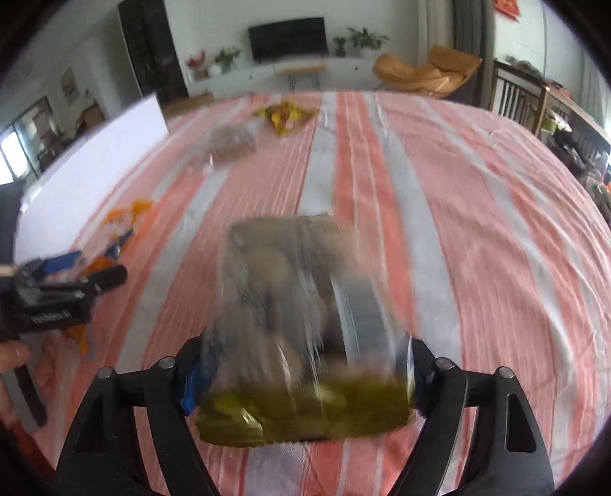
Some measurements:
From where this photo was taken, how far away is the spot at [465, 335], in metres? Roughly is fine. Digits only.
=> 0.11
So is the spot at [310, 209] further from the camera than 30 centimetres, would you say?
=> Nope
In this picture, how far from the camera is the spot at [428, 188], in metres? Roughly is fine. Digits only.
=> 0.18
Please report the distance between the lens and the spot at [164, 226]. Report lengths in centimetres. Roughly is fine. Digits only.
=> 19
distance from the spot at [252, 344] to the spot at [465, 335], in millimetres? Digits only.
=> 116
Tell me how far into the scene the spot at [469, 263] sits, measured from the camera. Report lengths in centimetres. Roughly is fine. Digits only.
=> 13
